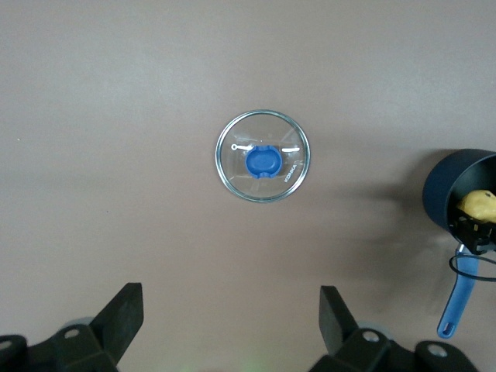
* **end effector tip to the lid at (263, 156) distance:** 35.8 cm
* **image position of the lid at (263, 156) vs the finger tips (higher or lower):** higher
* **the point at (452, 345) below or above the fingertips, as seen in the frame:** below
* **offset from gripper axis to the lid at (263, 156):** right by 3.2 cm / up by 8.6 cm
